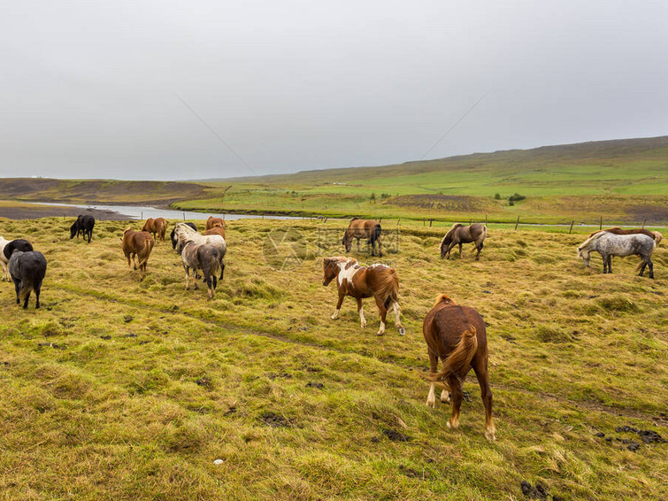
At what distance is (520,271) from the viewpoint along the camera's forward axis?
17537 mm

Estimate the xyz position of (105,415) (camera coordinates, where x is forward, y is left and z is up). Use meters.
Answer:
(4.96, 3.60, -2.60)

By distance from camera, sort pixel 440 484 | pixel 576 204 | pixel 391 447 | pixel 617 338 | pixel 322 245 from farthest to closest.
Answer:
pixel 576 204
pixel 322 245
pixel 617 338
pixel 391 447
pixel 440 484

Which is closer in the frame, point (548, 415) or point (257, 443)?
point (257, 443)

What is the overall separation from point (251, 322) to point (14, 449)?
246 inches

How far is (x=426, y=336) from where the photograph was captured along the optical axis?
6045 mm

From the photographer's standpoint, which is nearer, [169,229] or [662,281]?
[662,281]

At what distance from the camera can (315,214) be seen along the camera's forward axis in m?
59.1

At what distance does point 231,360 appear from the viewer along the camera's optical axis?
7.49 m

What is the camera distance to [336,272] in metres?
11.3

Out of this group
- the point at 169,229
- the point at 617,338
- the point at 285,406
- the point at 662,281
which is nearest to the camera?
the point at 285,406

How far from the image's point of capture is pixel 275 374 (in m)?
6.93

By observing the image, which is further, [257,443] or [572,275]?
[572,275]

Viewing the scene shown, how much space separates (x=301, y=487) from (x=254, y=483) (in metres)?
0.59

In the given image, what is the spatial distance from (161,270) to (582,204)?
7391 cm

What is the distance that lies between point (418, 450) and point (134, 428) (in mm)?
4208

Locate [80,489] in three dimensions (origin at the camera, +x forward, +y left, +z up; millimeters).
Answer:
(3487, 2820, -2655)

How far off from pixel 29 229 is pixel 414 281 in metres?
30.8

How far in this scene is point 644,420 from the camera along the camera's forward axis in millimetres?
5847

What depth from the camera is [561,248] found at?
22.6 m

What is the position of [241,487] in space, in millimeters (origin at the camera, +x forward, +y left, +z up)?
(3696, 1080, -2767)

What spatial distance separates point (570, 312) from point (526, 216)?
48.7 m

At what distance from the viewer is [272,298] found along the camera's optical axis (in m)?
12.6
